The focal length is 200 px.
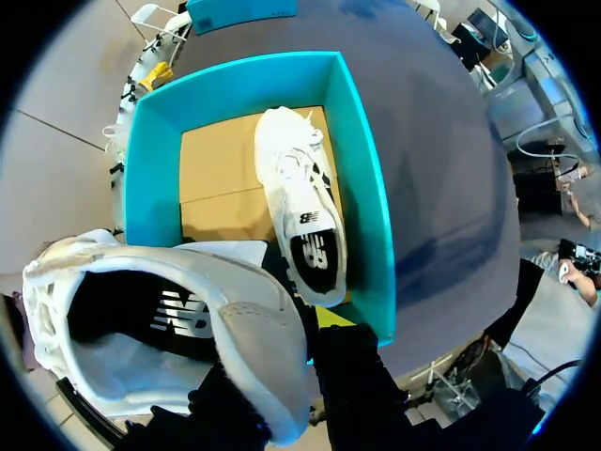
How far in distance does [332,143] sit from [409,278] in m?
0.28

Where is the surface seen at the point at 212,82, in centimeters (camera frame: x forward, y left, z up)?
(20.2, 12.1, 20.7)

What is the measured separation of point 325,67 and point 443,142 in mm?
320

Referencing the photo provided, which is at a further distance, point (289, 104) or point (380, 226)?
point (289, 104)

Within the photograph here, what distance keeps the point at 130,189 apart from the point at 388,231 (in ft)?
1.01

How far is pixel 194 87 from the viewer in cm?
20.0

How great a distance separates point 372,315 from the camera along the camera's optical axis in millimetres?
225

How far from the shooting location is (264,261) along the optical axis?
0.382ft

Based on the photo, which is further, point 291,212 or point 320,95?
point 320,95

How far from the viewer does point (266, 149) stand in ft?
0.78

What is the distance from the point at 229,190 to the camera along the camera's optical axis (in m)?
0.31

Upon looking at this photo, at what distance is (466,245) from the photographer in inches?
13.05

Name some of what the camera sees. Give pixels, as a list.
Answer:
- shoe (161, 311)

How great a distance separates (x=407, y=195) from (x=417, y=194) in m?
0.03

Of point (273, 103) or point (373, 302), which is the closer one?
point (373, 302)

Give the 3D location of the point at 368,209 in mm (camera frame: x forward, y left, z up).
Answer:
(214, -79, 24)

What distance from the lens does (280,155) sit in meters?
0.22

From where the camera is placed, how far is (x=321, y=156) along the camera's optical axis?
0.26 metres
